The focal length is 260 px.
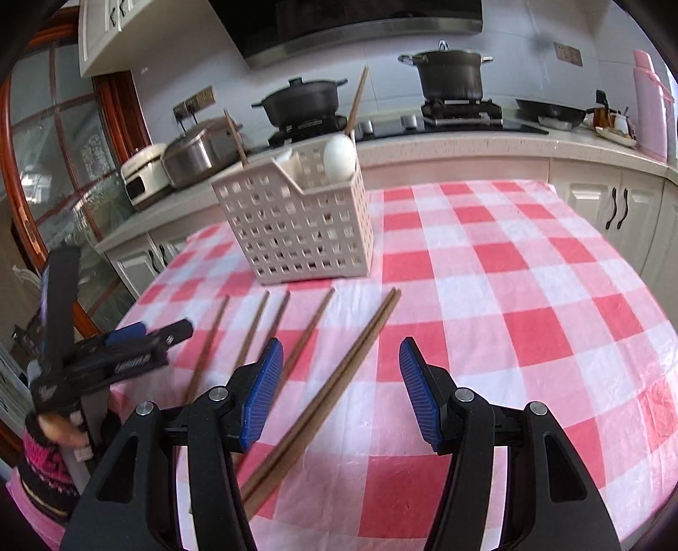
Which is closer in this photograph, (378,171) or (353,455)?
(353,455)

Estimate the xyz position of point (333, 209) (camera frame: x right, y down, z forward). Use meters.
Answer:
(-0.007, -0.067, 0.240)

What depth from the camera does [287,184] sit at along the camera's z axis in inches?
9.05

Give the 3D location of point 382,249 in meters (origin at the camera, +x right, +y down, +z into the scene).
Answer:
(0.052, -0.039, 0.327)

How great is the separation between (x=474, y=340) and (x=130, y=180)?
1210 millimetres

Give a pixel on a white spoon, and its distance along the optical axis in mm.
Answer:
(339, 155), 246 mm

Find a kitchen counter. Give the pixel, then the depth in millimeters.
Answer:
(466, 144), 406 millimeters

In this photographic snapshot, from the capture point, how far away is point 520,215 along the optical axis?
31.9 centimetres

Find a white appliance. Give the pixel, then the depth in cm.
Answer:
(142, 174), 75.3 cm

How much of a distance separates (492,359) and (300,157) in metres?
0.289

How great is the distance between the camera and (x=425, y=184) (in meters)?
0.485

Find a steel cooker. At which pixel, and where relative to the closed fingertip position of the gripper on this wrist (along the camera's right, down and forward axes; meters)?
(195, 153), offset (-0.484, -0.460, 0.569)

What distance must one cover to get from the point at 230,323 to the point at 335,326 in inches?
5.07

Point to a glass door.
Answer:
(55, 170)

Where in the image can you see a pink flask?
(653, 106)

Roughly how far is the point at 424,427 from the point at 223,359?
21.9 cm

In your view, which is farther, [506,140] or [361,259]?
[506,140]

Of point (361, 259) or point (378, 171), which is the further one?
point (378, 171)

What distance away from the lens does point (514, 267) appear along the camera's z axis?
23.9cm

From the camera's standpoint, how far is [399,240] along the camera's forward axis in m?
0.333

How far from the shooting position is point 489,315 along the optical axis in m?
0.203

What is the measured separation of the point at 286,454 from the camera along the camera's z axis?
149 millimetres

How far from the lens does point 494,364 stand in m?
0.166
